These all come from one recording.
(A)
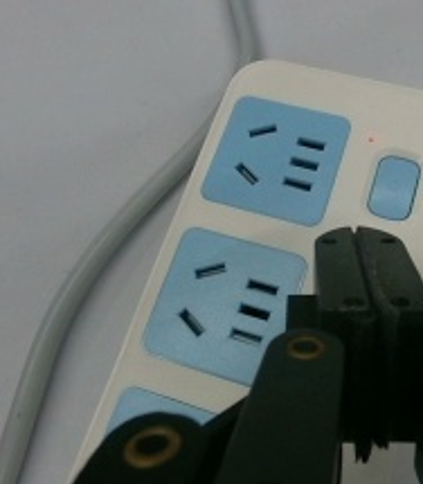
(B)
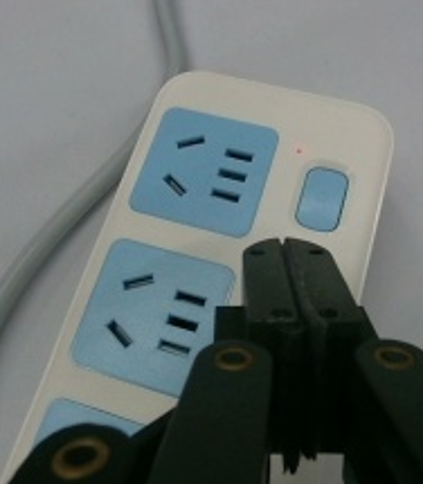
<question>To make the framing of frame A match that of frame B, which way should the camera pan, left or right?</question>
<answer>right</answer>
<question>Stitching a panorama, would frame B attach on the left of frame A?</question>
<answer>no</answer>
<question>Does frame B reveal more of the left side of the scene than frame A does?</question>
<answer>no</answer>
